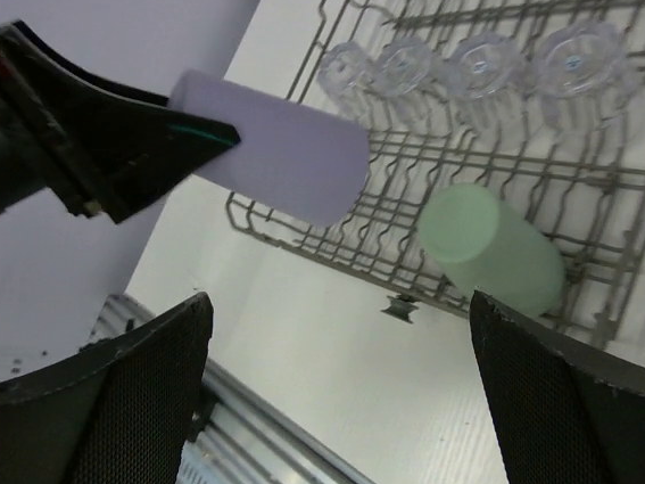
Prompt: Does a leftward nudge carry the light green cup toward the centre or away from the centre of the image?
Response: Toward the centre

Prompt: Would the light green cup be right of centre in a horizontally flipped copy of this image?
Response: No

